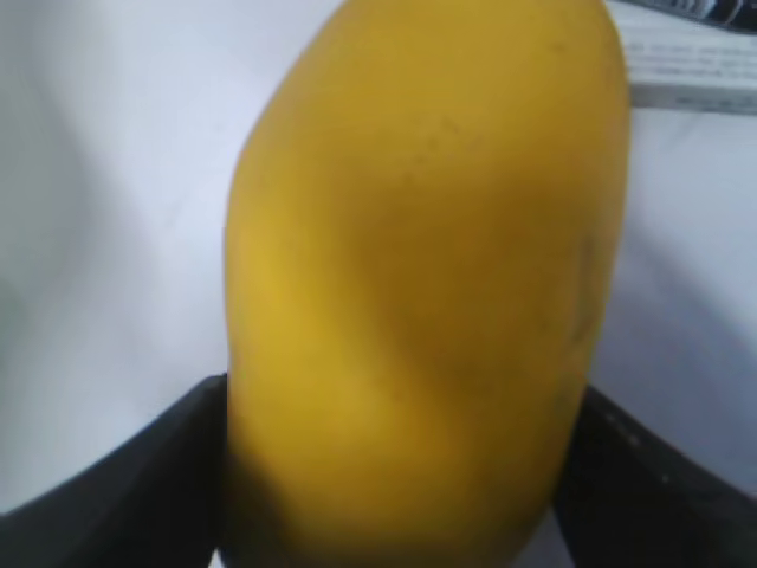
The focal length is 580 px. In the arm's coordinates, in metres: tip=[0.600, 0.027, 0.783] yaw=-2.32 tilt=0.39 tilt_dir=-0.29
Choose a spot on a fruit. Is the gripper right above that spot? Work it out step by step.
Fruit: at (402, 475)
Going straight down, the gripper lands at: (391, 434)
Offset right in the image ≈ 0.008 m
Offset up in the image ≈ 0.010 m (as if seen from straight overhead; perspective puts the point's pixel below the landing spot)
Image right, in the arm's axes = (cos(yaw), sin(yaw)) = (cos(-2.32), sin(-2.32)) = (-0.681, -0.732)
Image up, in the arm's axes = (-sin(yaw), cos(yaw)) = (0.732, -0.681)
Move = offset right × image right + offset up × image up = 0.008 × (-0.681, -0.732) + 0.010 × (0.732, -0.681) = (0.002, -0.013) m
Target = tip + move = (0.600, 0.027) + (0.002, -0.013) = (0.602, 0.014) m
Distance to move = √(0.002² + (-0.013)²) = 0.013 m
Lined up (within 0.02 m)? 0.013 < 0.02, so yes
